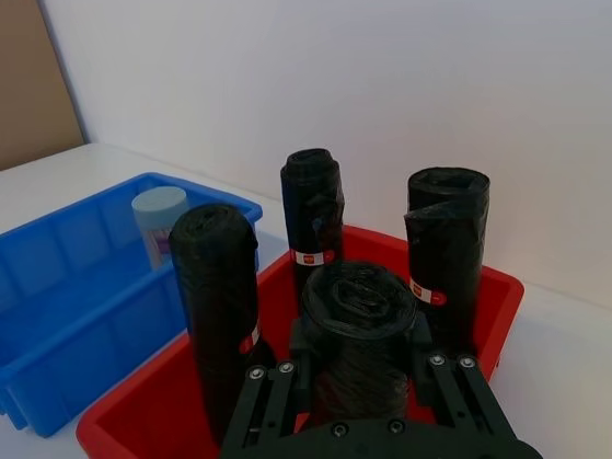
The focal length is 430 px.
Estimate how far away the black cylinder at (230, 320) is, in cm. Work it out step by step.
Real size ~ 3.6 cm
Edge pixels: (188, 330), (257, 315)
Size in pixels = sqrt((257 - 188)**2 + (330 - 315)**2) = 71 px
Depth = focal length * real size / size in pixels = 430 * 3.6 / 71 = 21.8 cm
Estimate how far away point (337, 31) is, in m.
0.42
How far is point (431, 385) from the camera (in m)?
0.13
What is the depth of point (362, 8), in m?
0.40
